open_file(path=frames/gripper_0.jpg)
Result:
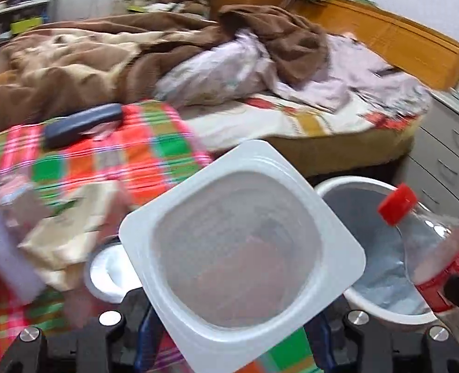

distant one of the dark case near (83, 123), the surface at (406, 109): surface at (406, 109)
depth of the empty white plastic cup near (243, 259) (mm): 95
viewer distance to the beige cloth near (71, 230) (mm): 196
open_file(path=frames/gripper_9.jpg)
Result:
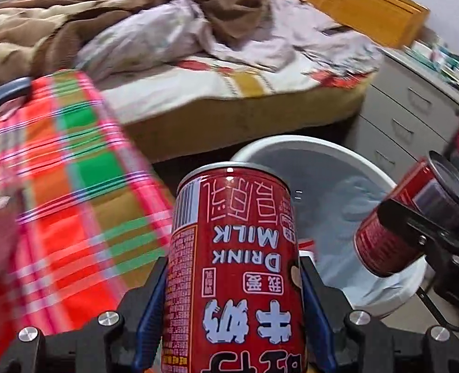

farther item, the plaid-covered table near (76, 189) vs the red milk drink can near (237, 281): plaid-covered table
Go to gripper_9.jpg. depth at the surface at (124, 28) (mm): 584
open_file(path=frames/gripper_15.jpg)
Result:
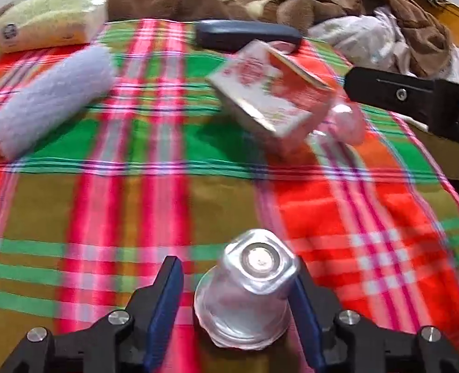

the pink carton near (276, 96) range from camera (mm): 173
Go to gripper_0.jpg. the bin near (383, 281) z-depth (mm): 397
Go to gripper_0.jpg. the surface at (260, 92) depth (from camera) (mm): 932
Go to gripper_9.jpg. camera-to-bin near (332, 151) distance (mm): 364
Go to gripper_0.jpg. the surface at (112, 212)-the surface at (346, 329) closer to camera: surface at (346, 329)
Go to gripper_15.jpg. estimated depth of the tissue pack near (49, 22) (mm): 239
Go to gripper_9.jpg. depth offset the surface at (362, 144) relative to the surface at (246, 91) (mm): 345
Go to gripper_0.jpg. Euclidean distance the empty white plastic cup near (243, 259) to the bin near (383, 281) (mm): 409
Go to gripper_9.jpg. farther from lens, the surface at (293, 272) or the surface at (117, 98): surface at (117, 98)
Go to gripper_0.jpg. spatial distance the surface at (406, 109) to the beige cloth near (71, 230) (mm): 1247
